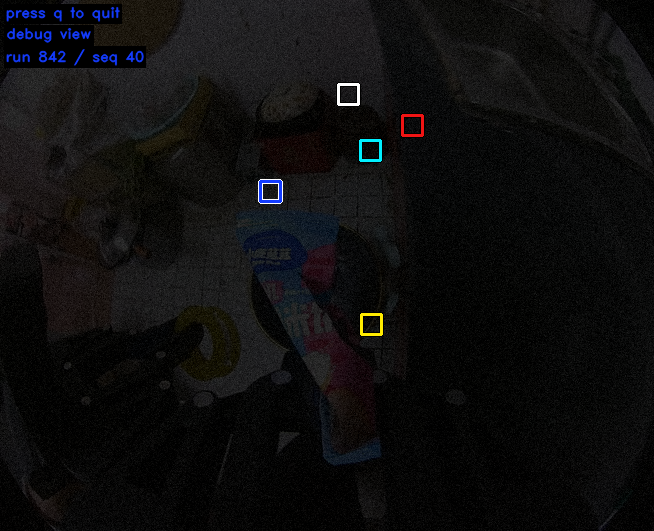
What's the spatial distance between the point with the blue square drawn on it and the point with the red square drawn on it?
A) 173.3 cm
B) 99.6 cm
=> B) 99.6 cm
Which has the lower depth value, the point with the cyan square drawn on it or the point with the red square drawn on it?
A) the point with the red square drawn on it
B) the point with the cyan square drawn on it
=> A) the point with the red square drawn on it
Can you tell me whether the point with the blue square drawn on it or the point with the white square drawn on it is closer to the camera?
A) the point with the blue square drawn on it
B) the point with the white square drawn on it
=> B) the point with the white square drawn on it
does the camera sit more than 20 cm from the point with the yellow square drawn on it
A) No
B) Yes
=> B) Yes
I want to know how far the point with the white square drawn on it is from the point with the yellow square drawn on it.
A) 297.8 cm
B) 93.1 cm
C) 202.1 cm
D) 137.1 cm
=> B) 93.1 cm
